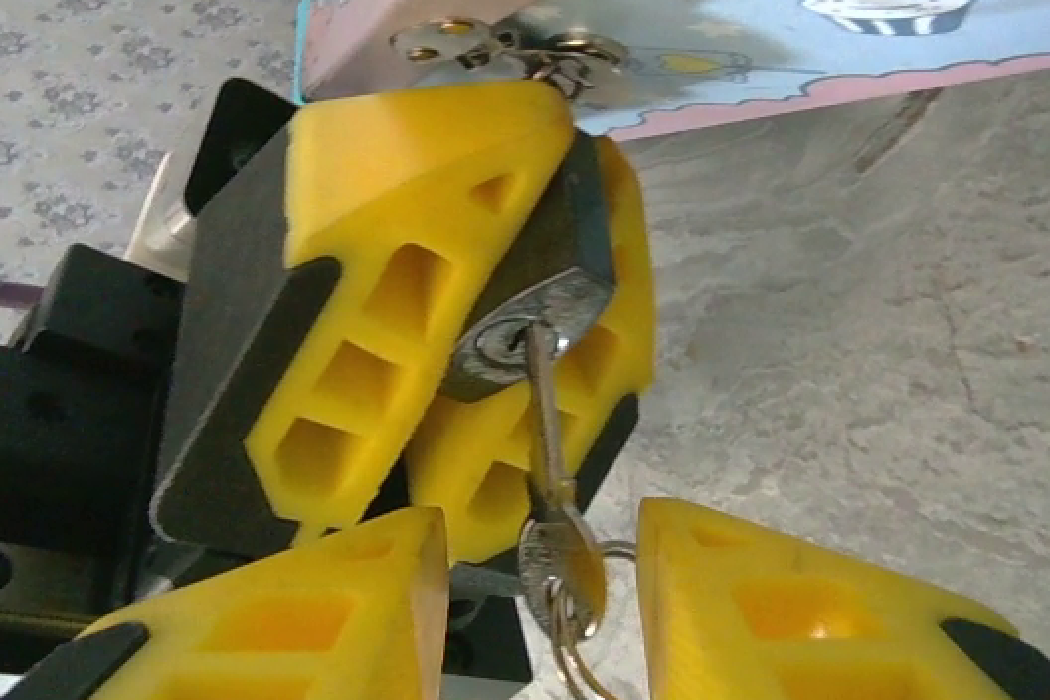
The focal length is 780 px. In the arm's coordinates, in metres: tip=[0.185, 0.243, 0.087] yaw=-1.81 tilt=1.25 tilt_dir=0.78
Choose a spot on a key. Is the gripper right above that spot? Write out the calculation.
Key: pixel (545, 428)
Spot straight below the gripper: (977, 483)
Gap right in the image ≈ -0.005 m
Gap up in the image ≈ 0.013 m
Image right, in the arm's axes = (cos(yaw), sin(yaw)) = (cos(-1.81), sin(-1.81)) = (-0.237, -0.972)
Image up, in the arm's axes = (-sin(yaw), cos(yaw)) = (0.972, -0.237)
Move = gap right × image right + gap up × image up = -0.005 × (-0.237, -0.972) + 0.013 × (0.972, -0.237) = (0.014, 0.002) m
New position = tip + move = (0.185, 0.243) + (0.014, 0.002) = (0.199, 0.245) m
Distance to move = √(0.014² + 0.002²) = 0.014 m
Lined up (within 0.02 m)? 0.014 < 0.02, so yes
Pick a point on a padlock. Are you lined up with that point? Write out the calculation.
Padlock: pixel (529, 313)
Spot straight below the gripper: (977, 483)
Gap right in the image ≈ -0.002 m
Gap up in the image ≈ 0.027 m
Image right, in the arm's axes = (cos(yaw), sin(yaw)) = (cos(-1.81), sin(-1.81)) = (-0.237, -0.972)
Image up, in the arm's axes = (-sin(yaw), cos(yaw)) = (0.972, -0.237)
Move = gap right × image right + gap up × image up = -0.002 × (-0.237, -0.972) + 0.027 × (0.972, -0.237) = (0.027, -0.004) m
New position = tip + move = (0.185, 0.243) + (0.027, -0.004) = (0.212, 0.239) m
Distance to move = √(0.027² + (-0.004)²) = 0.027 m
Lined up (within 0.02 m)? 0.027 ≥ 0.02, so no
